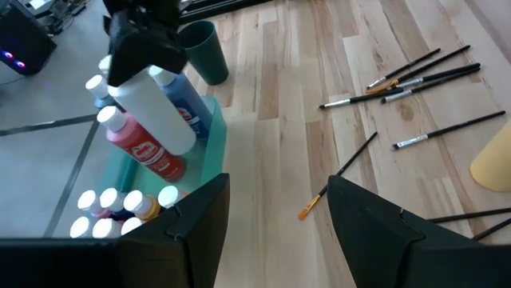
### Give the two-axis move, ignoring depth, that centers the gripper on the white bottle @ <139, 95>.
left by 5.6 inches and up by 0.4 inches

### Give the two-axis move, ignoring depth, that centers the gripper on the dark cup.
left by 3.8 inches and up by 1.6 inches

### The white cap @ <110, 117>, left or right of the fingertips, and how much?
left by 7.5 inches

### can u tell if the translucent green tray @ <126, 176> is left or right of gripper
left

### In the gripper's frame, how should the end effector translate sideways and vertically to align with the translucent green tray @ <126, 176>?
left by 9.5 inches and down by 5.8 inches

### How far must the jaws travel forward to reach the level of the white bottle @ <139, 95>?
7.5 inches

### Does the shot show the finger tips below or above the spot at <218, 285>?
above

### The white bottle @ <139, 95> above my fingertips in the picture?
yes

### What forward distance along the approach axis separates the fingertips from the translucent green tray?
12.2 inches

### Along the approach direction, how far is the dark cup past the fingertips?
16.5 inches

